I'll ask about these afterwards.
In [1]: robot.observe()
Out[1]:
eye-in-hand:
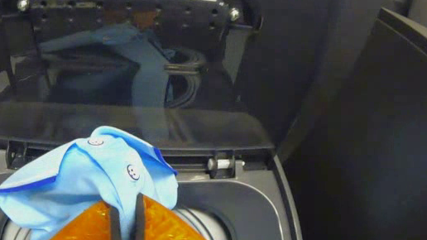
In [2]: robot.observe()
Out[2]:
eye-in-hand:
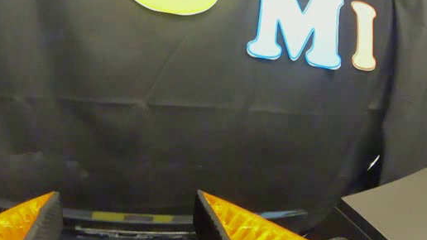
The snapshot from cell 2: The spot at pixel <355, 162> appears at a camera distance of one hundred eleven centimetres.
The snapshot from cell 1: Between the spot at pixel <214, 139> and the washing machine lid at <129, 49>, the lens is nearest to the washing machine lid at <129, 49>.
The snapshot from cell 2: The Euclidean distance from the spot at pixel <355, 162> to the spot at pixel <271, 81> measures sixty-seven centimetres.
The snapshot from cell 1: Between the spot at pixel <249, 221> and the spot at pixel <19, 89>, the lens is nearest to the spot at pixel <19, 89>.
